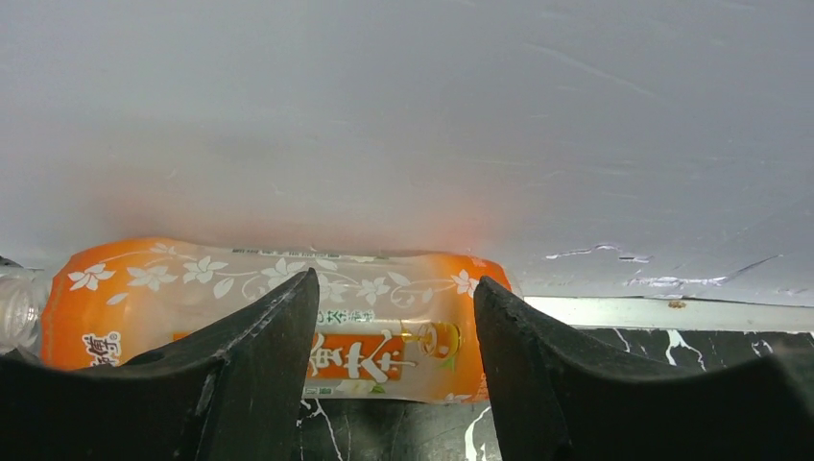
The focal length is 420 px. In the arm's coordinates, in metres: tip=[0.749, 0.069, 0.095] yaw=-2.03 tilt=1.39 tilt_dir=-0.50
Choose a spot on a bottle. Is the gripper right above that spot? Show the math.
Bottle: pixel (139, 290)
Spot straight below the gripper: (390, 294)
Offset right in the image ≈ -0.086 m
Offset up in the image ≈ -0.006 m
Image right, in the arm's axes = (cos(yaw), sin(yaw)) = (cos(-2.03), sin(-2.03)) = (-0.443, -0.896)
Image up, in the arm's axes = (-sin(yaw), cos(yaw)) = (0.896, -0.443)
Move = offset right × image right + offset up × image up = -0.086 × (-0.443, -0.896) + (-0.006) × (0.896, -0.443) = (0.033, 0.080) m
Goal = tip + move = (0.749, 0.069) + (0.033, 0.080) = (0.782, 0.149) m
Length of the move = √(0.033² + 0.080²) = 0.087 m
Lined up (within 0.02 m)? 0.087 ≥ 0.02, so no
